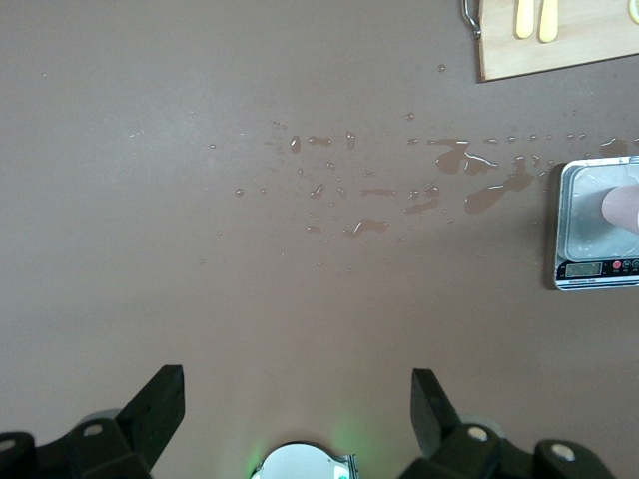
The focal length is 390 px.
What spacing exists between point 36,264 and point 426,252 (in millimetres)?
652

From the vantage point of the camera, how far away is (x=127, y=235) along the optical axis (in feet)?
2.07

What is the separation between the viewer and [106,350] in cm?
68.5

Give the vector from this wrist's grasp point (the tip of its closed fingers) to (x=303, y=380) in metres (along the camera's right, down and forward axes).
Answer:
(-0.025, 0.182, 0.525)

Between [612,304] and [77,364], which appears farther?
[77,364]

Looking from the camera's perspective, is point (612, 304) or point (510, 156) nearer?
point (510, 156)

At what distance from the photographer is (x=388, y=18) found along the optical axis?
54.0 cm

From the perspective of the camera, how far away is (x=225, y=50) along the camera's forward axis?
21.88 inches

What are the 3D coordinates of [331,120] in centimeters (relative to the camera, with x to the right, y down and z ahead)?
(1.4, -18.4, 57.6)

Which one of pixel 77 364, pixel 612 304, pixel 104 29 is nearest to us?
pixel 104 29

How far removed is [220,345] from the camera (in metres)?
0.68

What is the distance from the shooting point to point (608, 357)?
66.0 centimetres

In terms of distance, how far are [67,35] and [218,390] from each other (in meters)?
0.61

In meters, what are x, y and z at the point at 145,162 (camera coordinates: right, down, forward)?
(-0.276, -0.127, 0.599)

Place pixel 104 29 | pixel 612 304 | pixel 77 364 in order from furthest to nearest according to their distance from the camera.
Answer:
pixel 77 364 > pixel 612 304 > pixel 104 29

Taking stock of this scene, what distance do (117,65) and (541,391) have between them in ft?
2.87

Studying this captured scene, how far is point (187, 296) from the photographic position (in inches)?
25.75

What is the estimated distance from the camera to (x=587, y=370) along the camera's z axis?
0.67 m

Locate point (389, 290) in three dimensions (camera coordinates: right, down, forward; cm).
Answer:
(11.1, 7.8, 64.1)

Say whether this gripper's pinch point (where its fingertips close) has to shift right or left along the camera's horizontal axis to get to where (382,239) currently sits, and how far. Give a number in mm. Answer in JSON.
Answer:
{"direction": "right", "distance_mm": 107}

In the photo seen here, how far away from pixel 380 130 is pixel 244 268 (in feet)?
1.01

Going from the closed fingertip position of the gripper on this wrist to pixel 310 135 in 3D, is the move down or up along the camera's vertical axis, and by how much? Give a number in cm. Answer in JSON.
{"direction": "up", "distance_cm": 22.6}

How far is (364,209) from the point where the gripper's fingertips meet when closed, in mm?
466

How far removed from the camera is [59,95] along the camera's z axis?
1.895 feet

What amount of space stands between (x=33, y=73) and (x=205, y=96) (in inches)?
10.13

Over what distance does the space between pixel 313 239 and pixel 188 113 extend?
0.886 ft
